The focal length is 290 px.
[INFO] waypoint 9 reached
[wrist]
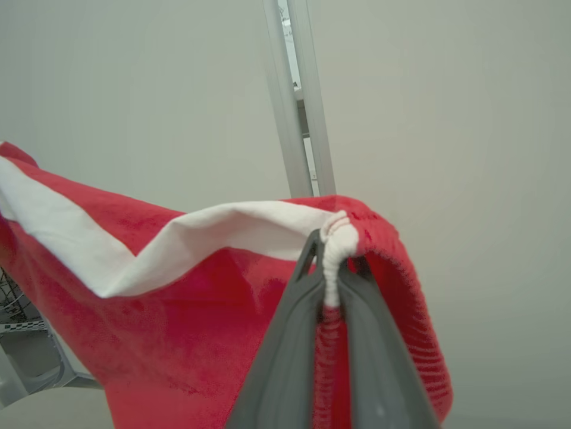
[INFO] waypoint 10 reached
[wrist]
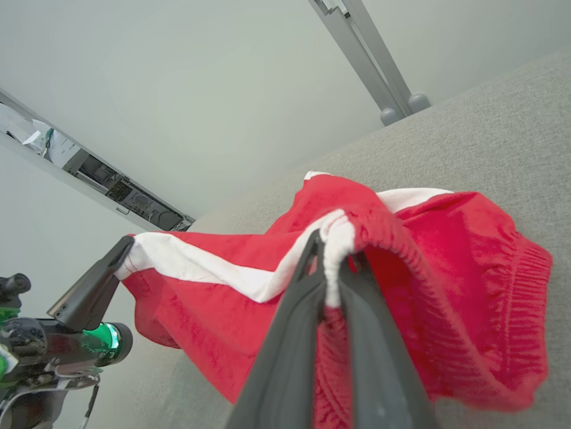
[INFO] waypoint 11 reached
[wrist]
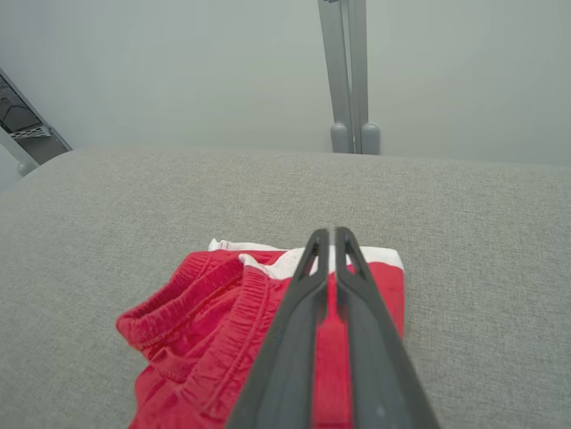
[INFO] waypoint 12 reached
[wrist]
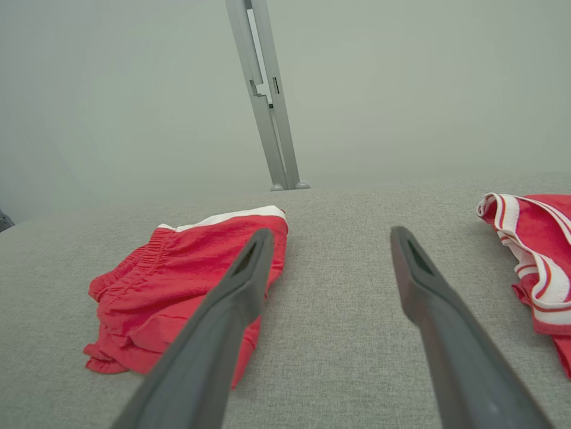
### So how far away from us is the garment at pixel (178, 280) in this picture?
0.255 m

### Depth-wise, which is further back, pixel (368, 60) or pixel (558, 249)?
pixel (368, 60)

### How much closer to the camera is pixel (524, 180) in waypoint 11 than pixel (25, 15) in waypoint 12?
0.418 m

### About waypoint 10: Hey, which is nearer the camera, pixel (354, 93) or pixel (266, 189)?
pixel (266, 189)

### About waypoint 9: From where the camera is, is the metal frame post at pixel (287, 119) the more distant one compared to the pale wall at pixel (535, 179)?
yes

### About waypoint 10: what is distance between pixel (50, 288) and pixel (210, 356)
0.847 m

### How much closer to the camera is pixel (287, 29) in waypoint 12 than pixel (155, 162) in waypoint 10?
0.487 m

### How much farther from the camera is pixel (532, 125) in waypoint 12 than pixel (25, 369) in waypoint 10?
0.375 m

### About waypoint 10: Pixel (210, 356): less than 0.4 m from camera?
yes

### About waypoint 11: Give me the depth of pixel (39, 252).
0.346 m

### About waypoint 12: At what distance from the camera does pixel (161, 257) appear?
0.275 m

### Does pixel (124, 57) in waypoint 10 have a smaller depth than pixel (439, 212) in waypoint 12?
no

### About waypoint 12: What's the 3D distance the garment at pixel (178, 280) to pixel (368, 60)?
0.573 m

